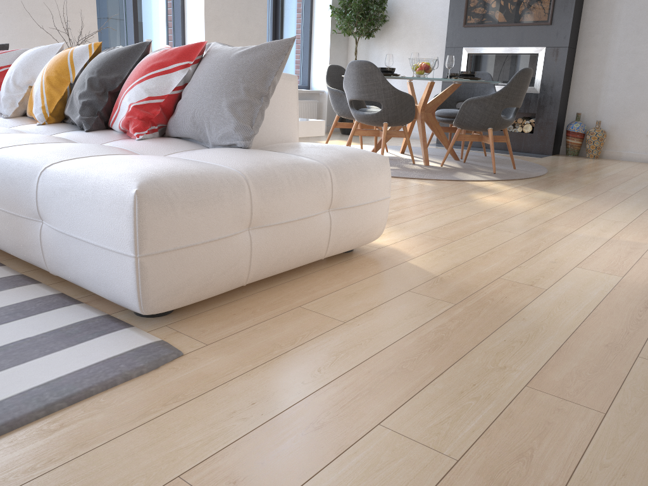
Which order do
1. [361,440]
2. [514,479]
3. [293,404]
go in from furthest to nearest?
[293,404] > [361,440] > [514,479]

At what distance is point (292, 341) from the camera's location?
1.54 m

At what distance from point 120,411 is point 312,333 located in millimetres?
578

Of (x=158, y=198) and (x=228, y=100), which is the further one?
(x=228, y=100)

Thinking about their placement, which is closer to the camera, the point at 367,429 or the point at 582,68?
the point at 367,429

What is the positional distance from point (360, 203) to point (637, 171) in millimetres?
4408

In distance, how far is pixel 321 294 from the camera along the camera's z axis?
1.89 metres

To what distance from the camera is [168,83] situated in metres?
2.31

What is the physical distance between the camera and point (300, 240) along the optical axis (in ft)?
6.41

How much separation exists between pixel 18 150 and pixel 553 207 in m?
2.96

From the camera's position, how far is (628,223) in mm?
3188

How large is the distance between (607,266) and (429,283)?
2.81 feet

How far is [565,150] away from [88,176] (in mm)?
6354

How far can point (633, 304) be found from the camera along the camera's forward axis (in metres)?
1.93

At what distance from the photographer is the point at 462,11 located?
6.89 metres

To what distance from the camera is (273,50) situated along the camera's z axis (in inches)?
84.0

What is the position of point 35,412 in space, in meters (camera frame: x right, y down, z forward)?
(-0.59, 0.35, 1.15)

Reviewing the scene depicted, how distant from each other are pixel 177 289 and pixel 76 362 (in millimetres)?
325

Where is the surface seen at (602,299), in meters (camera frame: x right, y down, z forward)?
(0.97, 0.20, 1.97)

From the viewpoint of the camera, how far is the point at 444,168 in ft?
16.5

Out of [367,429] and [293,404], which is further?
[293,404]

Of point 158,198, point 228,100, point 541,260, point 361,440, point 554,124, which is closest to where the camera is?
point 361,440

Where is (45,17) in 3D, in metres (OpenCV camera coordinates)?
(-2.45, -1.98, 4.93)
